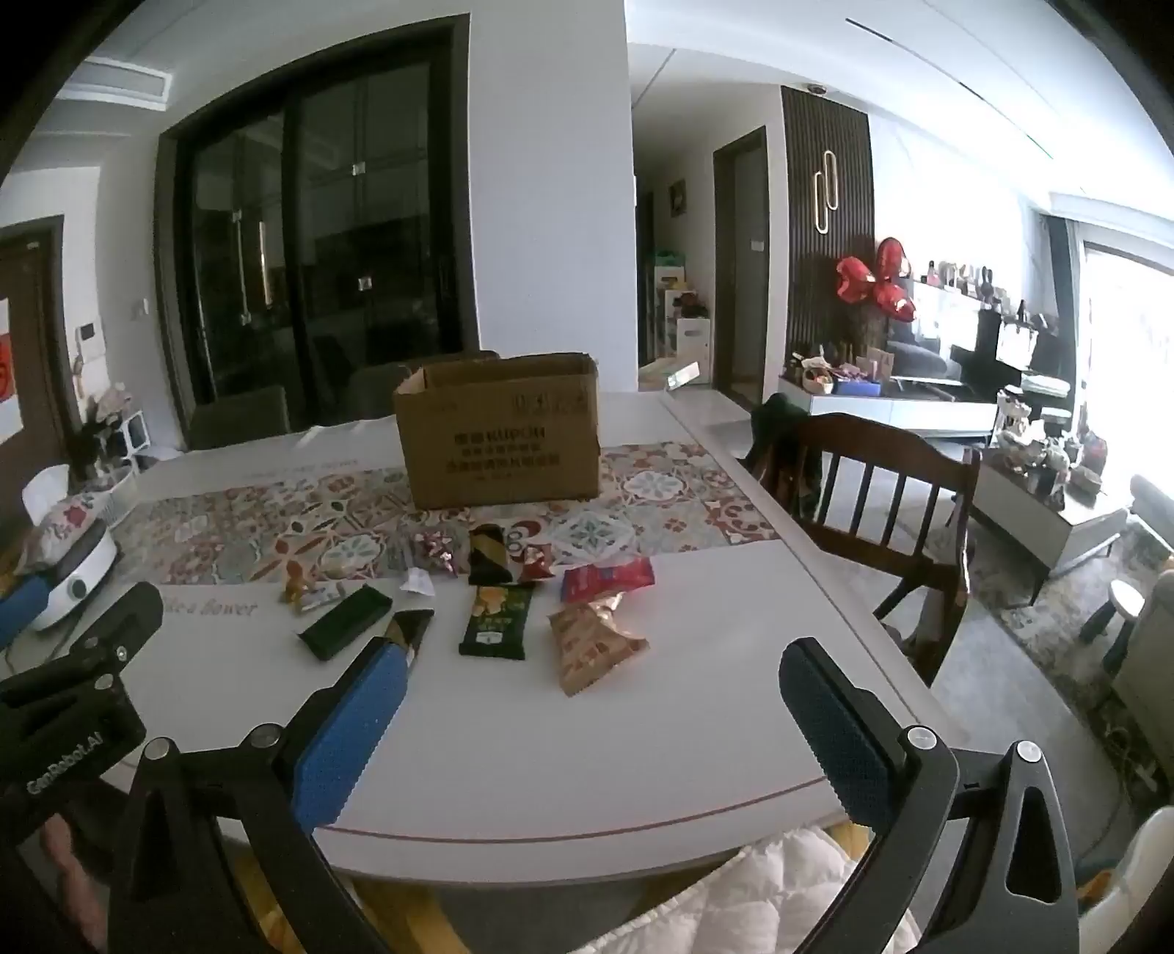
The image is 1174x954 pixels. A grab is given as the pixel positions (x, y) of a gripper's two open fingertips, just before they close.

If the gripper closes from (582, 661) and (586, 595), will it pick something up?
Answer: No

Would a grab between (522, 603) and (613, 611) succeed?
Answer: No

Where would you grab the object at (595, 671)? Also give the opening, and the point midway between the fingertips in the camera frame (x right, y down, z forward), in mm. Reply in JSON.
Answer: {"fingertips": [[538, 613], [634, 619]], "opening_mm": 76, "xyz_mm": [-7, 87, 347]}

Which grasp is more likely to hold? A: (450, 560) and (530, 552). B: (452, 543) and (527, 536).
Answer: B

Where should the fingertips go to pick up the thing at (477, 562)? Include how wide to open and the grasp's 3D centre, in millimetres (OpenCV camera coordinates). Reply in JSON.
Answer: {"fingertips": [[462, 560], [517, 553]], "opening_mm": 54, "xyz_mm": [-103, 51, 436]}

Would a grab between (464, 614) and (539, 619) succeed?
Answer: Yes

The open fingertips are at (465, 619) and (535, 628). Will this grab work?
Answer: Yes

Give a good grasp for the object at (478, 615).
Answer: [[470, 605], [536, 611]]

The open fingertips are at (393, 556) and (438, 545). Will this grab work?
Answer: Yes

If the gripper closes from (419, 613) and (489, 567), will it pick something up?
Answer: No

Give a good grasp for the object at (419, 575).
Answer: [[398, 573], [463, 559]]

